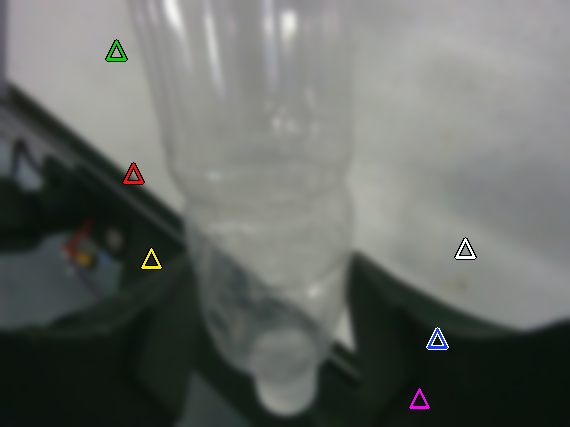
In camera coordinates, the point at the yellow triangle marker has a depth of 0.43m.
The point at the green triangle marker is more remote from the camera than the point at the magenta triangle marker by 0.32m.
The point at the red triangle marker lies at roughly 0.42m from the camera.
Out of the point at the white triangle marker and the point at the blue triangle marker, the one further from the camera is the point at the white triangle marker.
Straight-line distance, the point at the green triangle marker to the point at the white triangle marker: 0.41m.
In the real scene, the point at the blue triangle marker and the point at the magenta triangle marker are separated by 0.02m, point to point.
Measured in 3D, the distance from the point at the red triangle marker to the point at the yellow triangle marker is 0.11m.
